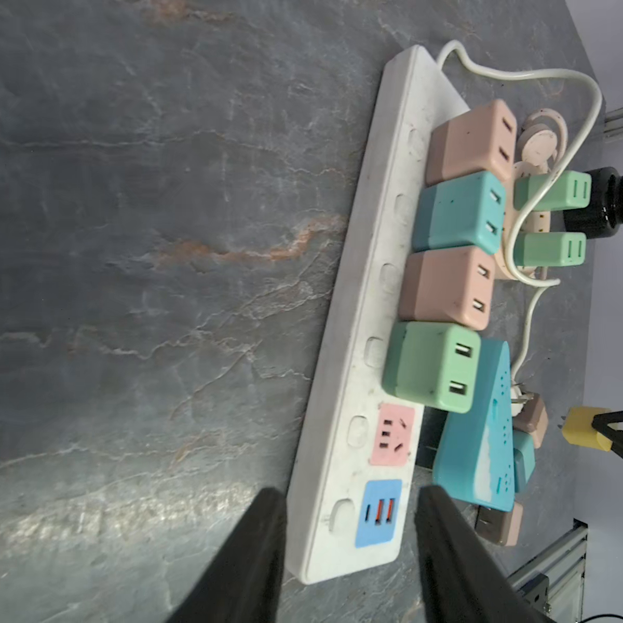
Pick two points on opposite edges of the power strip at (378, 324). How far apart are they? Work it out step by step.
Real size ~ 29.4 cm
Edges: (334, 577), (427, 53)
Apparent size = sqrt((427 - 334)**2 + (577 - 53)**2) = 532 px
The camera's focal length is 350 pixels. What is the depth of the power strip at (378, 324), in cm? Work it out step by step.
Depth = focal length * real size / apparent size = 350 * 29.4 / 532 = 19.3 cm
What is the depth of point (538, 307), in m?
0.43
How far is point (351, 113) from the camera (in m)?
0.22
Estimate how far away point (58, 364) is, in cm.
13.0
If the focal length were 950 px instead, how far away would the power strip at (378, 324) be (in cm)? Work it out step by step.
Depth = focal length * real size / apparent size = 950 * 29.4 / 532 = 52.5 cm
